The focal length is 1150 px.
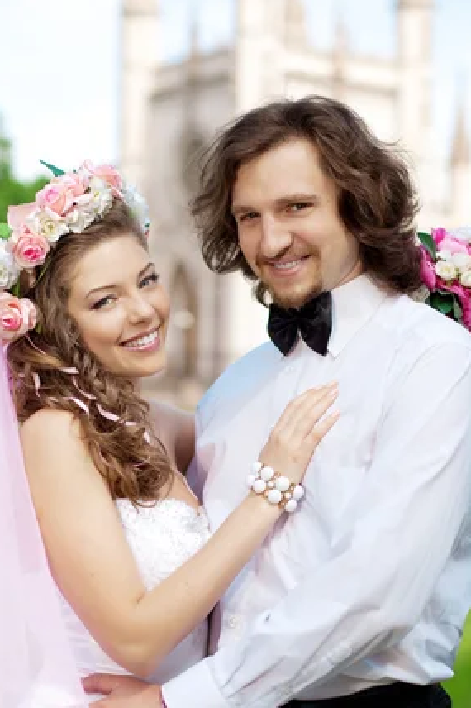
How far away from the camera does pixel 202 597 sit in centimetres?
258

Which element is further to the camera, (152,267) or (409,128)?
(409,128)

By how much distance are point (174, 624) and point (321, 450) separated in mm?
545

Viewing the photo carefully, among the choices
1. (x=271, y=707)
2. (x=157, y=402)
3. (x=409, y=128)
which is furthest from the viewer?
(x=409, y=128)

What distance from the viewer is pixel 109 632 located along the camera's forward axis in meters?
2.63

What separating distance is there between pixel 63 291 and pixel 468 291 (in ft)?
3.65

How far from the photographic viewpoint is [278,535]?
9.11 feet

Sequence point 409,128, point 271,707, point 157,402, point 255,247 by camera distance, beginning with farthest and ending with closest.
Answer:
point 409,128 → point 157,402 → point 255,247 → point 271,707

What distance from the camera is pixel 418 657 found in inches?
106

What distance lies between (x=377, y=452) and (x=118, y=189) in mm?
1105

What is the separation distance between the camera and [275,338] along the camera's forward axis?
3065 mm

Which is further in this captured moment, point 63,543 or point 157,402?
point 157,402

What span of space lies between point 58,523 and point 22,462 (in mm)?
202

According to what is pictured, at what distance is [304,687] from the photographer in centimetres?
248

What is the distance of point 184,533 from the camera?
295 cm

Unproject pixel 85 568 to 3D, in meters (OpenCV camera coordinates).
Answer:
(-0.35, 0.50, 2.67)

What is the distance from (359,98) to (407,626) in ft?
154

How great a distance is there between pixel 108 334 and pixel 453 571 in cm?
106

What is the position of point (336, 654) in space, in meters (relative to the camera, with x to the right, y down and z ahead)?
(0.22, 0.64, 2.45)

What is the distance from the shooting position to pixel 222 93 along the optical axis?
45781 mm

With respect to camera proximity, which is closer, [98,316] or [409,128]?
[98,316]

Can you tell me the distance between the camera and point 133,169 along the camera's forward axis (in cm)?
4824

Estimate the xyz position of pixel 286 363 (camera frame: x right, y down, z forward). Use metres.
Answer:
(0.14, 0.02, 3.09)
